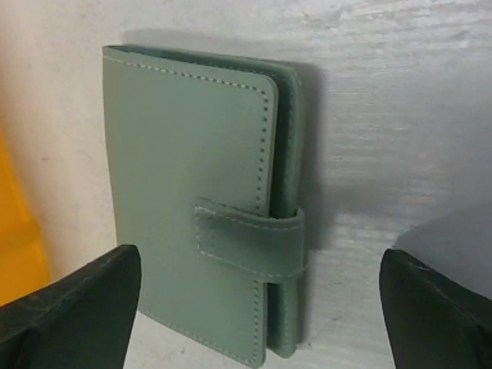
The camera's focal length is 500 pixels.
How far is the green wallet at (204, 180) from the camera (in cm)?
17.9
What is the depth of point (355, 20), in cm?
13.1
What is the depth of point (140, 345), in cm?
24.1
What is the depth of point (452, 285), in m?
0.109
